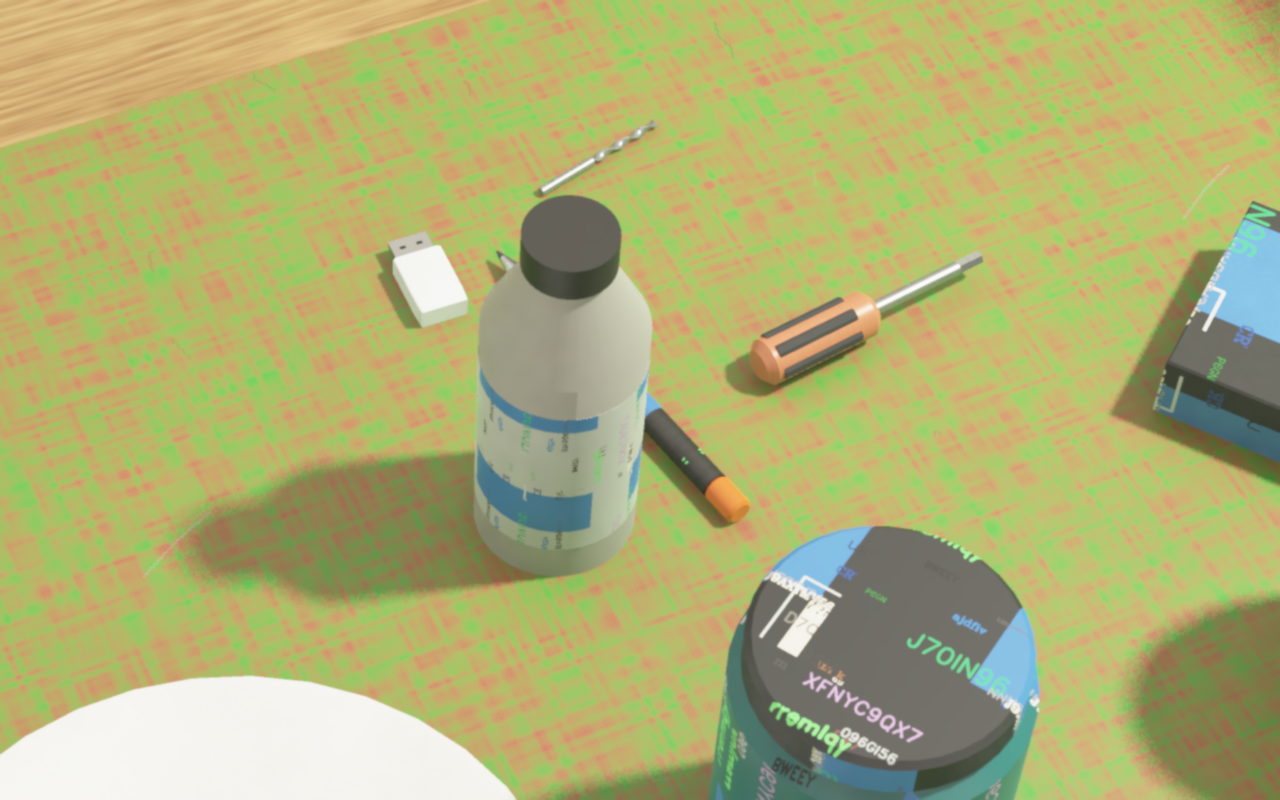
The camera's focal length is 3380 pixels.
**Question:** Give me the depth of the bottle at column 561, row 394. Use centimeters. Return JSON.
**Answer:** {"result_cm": 102.1}

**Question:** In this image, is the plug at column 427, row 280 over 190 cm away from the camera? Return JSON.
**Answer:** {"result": false}

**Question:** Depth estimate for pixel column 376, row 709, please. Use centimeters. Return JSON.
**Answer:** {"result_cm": 104.0}

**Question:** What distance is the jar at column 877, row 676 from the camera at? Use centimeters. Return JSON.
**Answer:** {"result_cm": 93.4}

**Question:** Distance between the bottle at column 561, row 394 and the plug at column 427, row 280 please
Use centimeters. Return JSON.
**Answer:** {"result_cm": 15.2}

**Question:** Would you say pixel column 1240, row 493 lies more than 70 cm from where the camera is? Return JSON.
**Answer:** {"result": true}

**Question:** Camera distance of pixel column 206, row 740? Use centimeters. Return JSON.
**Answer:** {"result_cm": 103.6}

